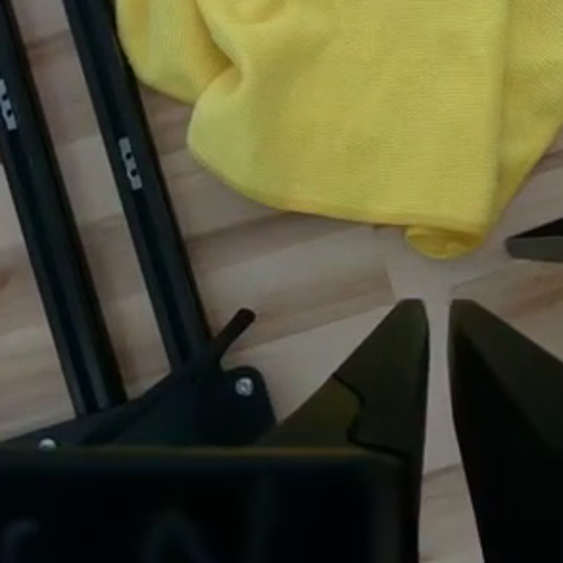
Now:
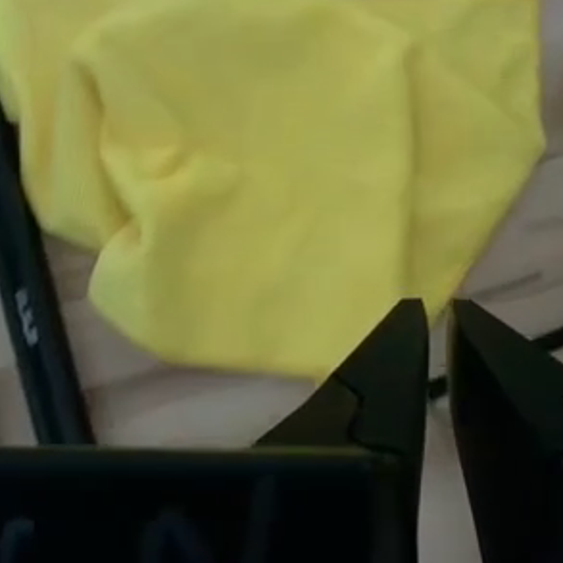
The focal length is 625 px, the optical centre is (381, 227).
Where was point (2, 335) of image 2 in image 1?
[109, 183]
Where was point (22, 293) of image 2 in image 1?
[125, 140]
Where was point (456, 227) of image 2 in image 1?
[551, 78]
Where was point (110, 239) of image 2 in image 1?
[205, 89]
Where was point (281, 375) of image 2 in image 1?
[378, 223]
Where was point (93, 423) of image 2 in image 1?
[196, 274]
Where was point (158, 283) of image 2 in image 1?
[257, 128]
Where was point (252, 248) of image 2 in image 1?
[345, 99]
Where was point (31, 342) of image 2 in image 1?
[136, 187]
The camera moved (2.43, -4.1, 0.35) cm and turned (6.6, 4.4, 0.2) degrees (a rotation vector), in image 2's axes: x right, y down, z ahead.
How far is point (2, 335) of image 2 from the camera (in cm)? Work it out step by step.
In image 1: (109, 183)
Lens distortion: small
With the camera's turn undone = (109, 183) rotated by (-6.6, -4.4, -0.2) degrees = (50, 256)
Shift in y = 256 - 335 = -79 px
Pixels from centre = 256 - 227 = 29 px
Depth = (focal length × move down - pixels from centre × move ahead) / shift = (625 × (-4.1) - 29 × 0.35) / (-79) = (-2562.5 - 10.15) / (-79) = -2572.65 / (-79) = 32.6 cm
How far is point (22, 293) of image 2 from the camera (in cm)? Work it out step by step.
In image 1: (125, 140)
Lens distortion: small
With the camera's turn undone = (125, 140) rotated by (-6.6, -4.4, -0.2) degrees = (70, 212)
Shift in y = 212 - 293 = -81 px
Pixels from centre = 212 - 227 = -15 px
Depth = (focal length × move down - pixels from centre × move ahead) / shift = (625 × (-4.1) - (-15) × 0.35) / (-81) = (-2562.5 - (-5.25)) / (-81) = -2557.25 / (-81) = 31.6 cm
